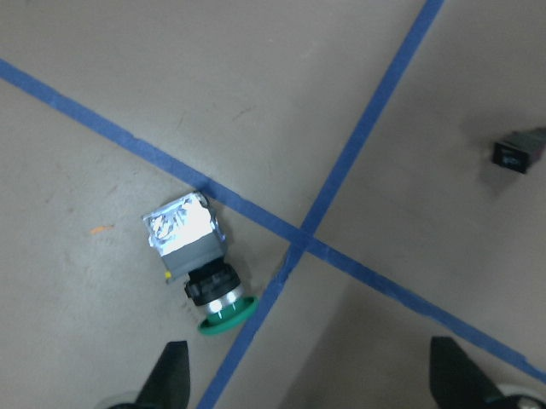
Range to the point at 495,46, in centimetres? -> 24.6
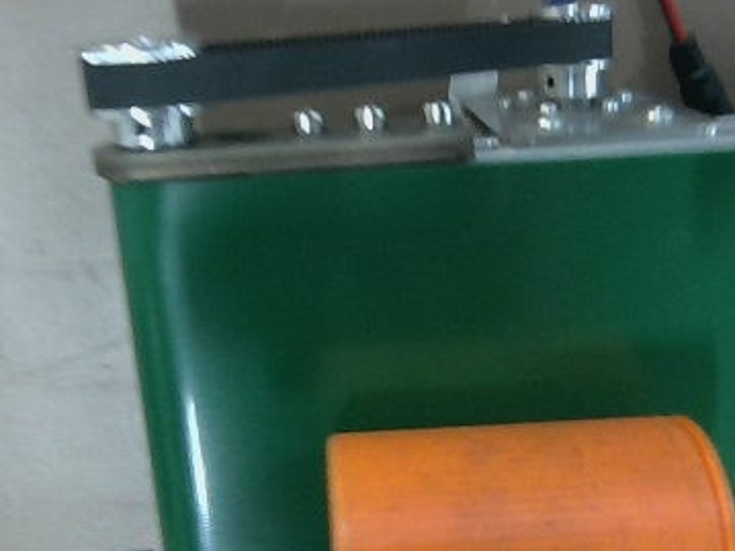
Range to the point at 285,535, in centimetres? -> 23.1
